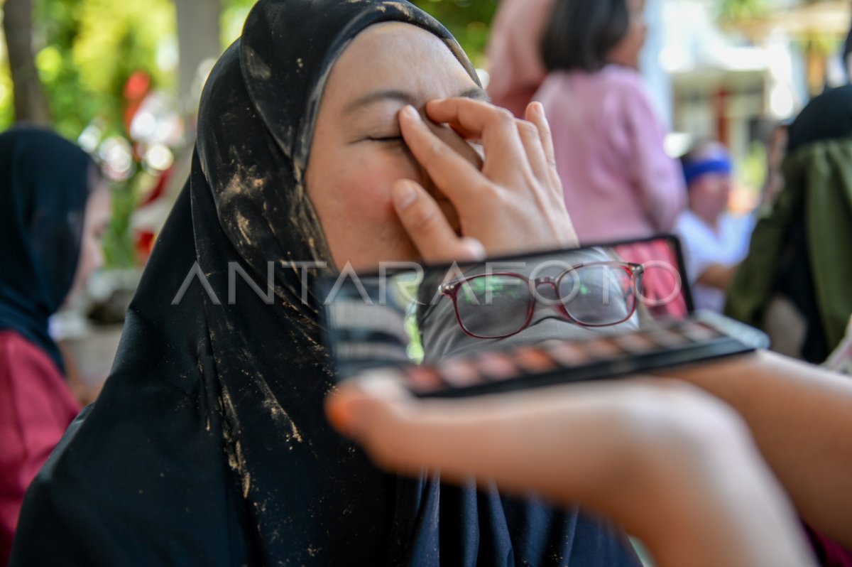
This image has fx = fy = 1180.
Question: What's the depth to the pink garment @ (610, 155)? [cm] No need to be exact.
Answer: Roughly 269 cm

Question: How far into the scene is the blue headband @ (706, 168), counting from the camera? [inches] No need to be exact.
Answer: Roughly 149 in

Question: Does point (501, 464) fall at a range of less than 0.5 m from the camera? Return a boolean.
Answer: False

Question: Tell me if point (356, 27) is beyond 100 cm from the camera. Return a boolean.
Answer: True

